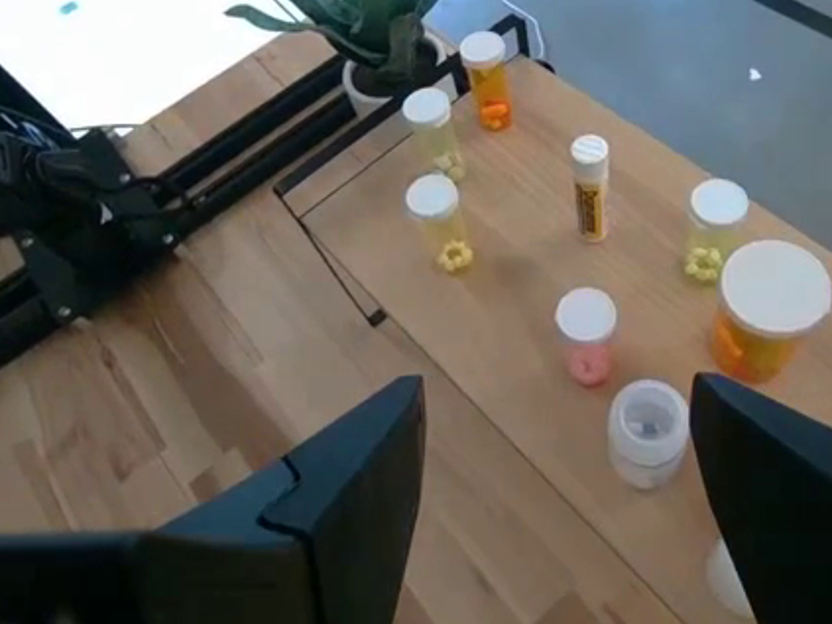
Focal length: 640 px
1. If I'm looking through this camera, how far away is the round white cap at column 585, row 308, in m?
0.283 m
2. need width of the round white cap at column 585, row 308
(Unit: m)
0.027 m
